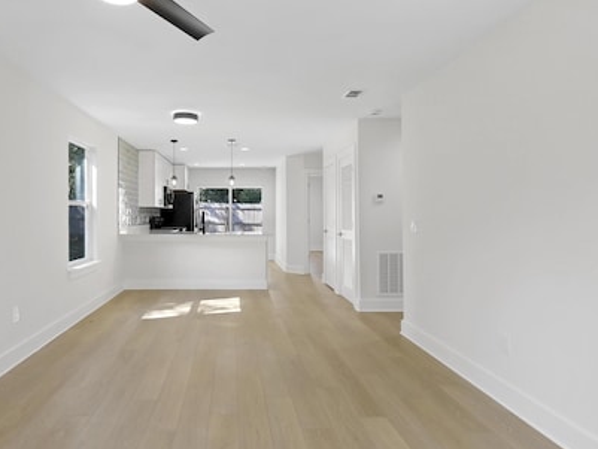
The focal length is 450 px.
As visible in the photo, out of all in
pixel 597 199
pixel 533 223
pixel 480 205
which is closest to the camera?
pixel 597 199

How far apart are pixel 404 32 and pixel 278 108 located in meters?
2.10

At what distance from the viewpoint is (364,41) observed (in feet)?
10.4

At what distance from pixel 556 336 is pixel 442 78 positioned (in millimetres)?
2205

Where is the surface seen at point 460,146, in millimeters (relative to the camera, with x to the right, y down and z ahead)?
(1203, -601, 3664)

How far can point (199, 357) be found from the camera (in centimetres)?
374

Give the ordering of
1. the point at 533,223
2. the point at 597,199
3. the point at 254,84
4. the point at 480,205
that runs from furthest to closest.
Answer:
the point at 254,84 → the point at 480,205 → the point at 533,223 → the point at 597,199

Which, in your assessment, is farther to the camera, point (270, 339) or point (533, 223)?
point (270, 339)

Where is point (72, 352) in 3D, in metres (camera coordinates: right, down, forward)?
(-1.98, 1.12, 3.68)

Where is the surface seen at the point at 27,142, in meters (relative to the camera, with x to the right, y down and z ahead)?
(-2.32, -0.70, 3.52)

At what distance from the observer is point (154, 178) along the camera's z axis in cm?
759

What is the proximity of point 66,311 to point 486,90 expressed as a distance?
4.29 meters

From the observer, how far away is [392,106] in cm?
517

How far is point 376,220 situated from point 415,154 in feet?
4.92

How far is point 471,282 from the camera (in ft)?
11.5

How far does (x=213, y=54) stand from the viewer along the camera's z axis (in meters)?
3.24

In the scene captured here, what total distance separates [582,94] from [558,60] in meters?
0.28

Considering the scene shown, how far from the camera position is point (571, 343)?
258 centimetres

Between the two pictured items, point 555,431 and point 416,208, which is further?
point 416,208

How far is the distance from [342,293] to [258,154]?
3.25 metres

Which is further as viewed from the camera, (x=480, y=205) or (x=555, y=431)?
(x=480, y=205)

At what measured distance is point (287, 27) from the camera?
2.85 m

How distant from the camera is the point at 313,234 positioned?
453 inches
